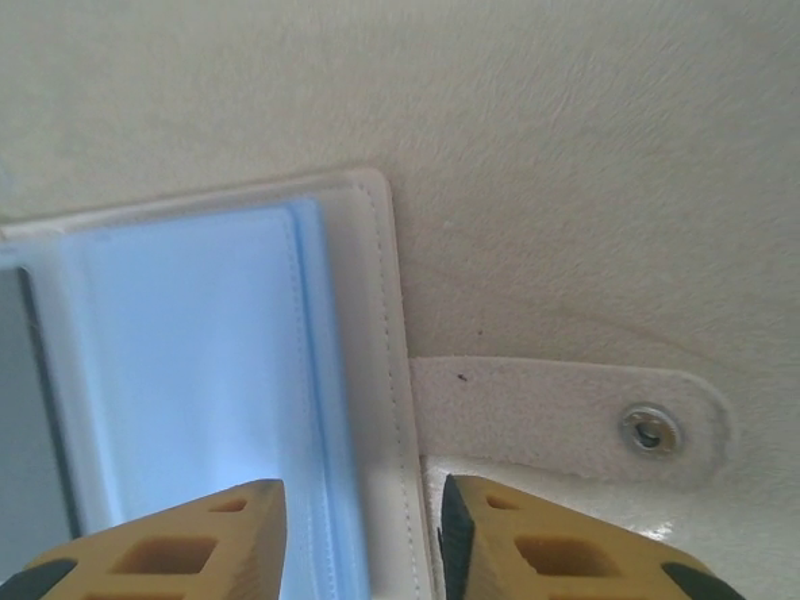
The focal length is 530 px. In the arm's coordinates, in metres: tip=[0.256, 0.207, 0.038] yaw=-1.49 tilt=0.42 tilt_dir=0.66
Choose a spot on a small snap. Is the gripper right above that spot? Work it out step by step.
Small snap: at (649, 430)
Where the gripper would land: (396, 448)
Offset right in the picture ≈ 0.052 m
Offset up in the picture ≈ 0.008 m
Picture right, in the arm's axes = (cos(yaw), sin(yaw)) = (cos(-1.49), sin(-1.49)) = (0.081, -0.997)
Picture up, in the arm's axes = (-sin(yaw), cos(yaw)) = (0.997, 0.081)
Move = offset right × picture right + offset up × picture up = 0.052 × (0.081, -0.997) + 0.008 × (0.997, 0.081) = (0.012, -0.051) m
Target = tip + move = (0.256, 0.207) + (0.012, -0.051) = (0.268, 0.156) m
Length of the move = √(0.012² + (-0.051)²) = 0.052 m
Lined up (within 0.02 m)? 0.052 ≥ 0.02, so no
